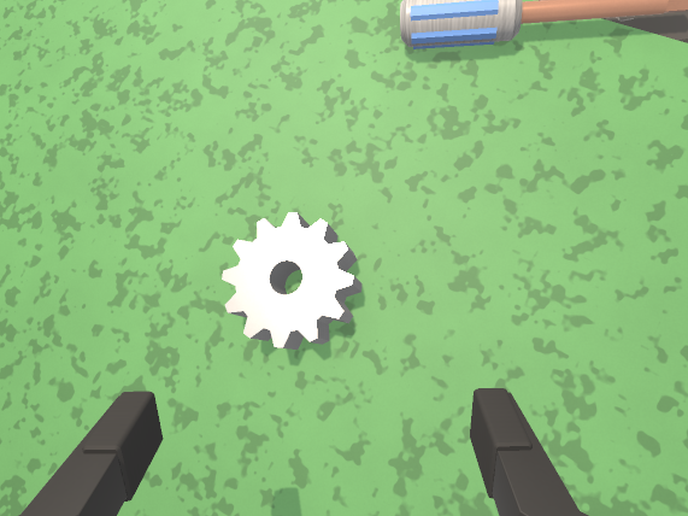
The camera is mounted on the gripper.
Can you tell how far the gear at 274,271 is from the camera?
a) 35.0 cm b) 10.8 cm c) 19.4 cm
c
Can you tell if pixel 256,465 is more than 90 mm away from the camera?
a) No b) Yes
b
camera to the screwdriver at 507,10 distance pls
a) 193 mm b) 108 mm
a
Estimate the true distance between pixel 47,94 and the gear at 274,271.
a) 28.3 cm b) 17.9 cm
b
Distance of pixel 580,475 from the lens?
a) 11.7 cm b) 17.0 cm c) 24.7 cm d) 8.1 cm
b
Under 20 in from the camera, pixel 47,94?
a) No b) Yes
b
